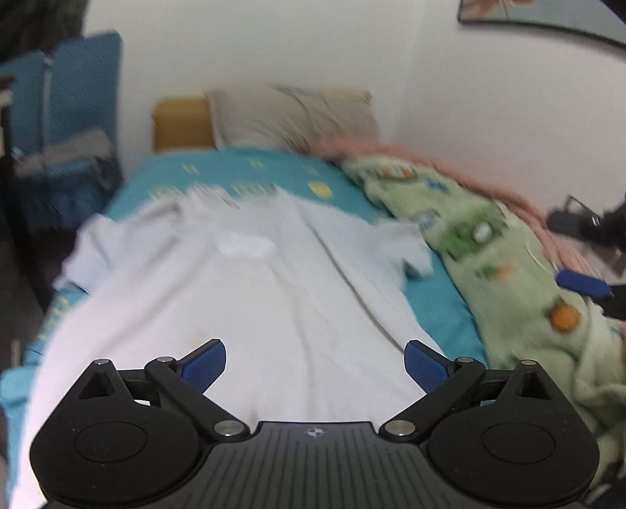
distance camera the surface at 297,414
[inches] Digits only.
9.6
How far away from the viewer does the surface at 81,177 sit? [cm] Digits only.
67.1
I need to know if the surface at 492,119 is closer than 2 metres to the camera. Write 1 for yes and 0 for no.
1
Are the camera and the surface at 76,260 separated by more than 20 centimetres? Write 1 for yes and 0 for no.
1
